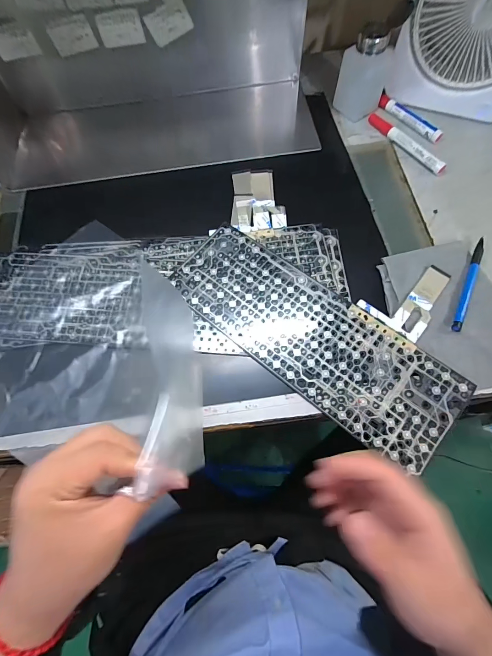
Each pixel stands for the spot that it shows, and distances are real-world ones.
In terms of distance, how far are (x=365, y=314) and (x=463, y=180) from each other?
26.6 centimetres

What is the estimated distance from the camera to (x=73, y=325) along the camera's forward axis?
37.7cm

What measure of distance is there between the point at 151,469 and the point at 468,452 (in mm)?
1166

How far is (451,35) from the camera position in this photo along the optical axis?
1.381 feet

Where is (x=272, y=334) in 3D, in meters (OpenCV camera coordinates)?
(0.030, 0.008, 0.361)

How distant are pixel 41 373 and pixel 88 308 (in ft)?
0.291

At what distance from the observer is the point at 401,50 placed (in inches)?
17.83

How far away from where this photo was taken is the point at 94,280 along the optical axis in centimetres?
40.1

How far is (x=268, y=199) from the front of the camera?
0.441m

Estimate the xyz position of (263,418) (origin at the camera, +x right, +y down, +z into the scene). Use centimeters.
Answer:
(1.8, 9.5, 33.2)

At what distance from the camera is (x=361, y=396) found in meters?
0.336

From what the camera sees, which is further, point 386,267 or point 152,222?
point 152,222

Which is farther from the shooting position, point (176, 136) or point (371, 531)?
point (176, 136)

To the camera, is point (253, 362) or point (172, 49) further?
point (172, 49)

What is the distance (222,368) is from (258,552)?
28.3 centimetres

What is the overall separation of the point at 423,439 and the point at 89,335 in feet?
1.245

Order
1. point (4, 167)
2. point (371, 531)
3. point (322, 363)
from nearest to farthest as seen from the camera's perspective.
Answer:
point (371, 531) < point (322, 363) < point (4, 167)

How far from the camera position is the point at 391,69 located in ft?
1.544

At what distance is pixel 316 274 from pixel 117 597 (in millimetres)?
525

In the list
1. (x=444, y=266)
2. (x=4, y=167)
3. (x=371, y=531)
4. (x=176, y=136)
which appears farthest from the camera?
(x=176, y=136)

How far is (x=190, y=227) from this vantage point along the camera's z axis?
23.32 inches

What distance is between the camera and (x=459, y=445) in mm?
1041

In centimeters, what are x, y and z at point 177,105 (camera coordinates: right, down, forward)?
(-11.7, -37.9, 54.0)
